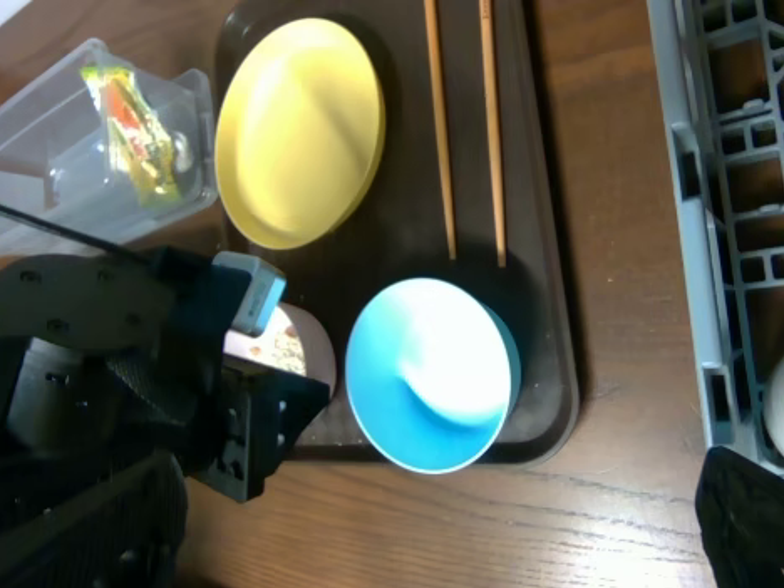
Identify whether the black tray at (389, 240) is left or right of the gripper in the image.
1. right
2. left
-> 2.
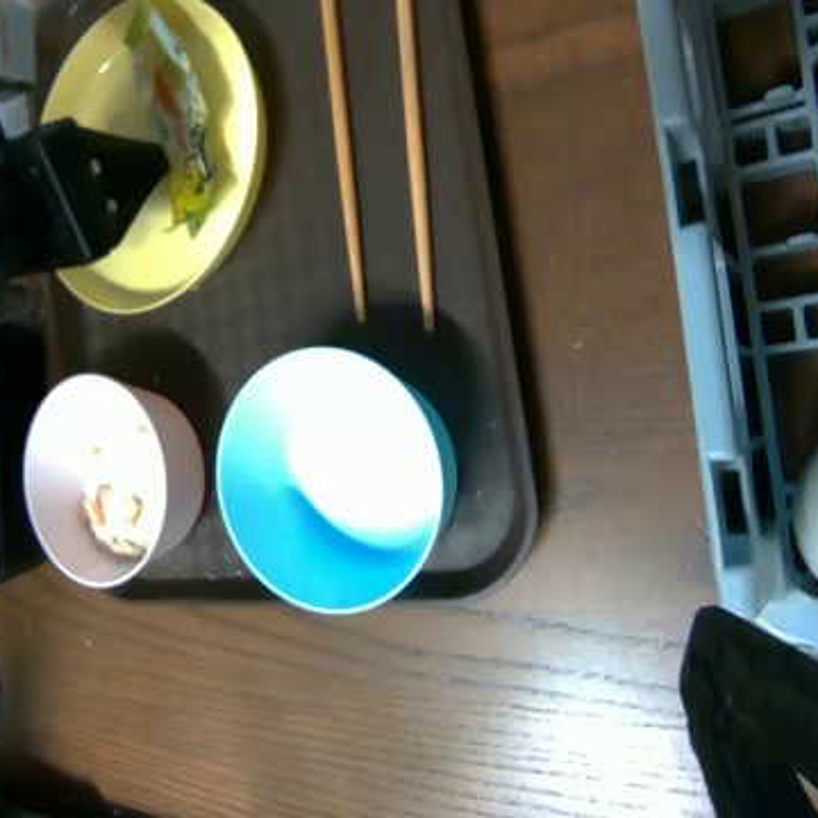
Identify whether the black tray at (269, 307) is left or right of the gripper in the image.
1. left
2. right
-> 1.
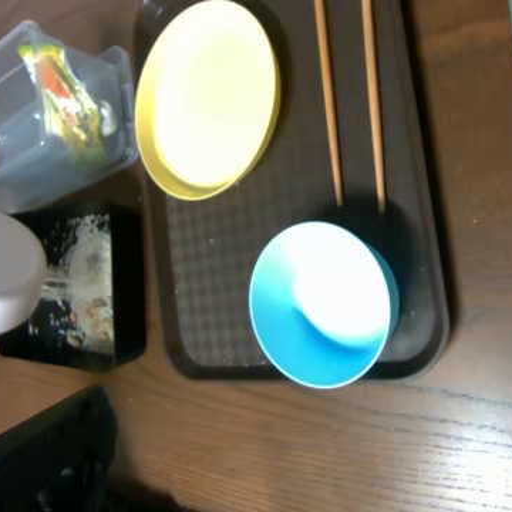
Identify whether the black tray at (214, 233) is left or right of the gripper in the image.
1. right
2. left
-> 2.
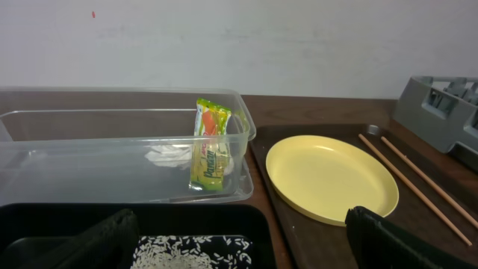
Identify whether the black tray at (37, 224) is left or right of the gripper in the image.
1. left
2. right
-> 1.
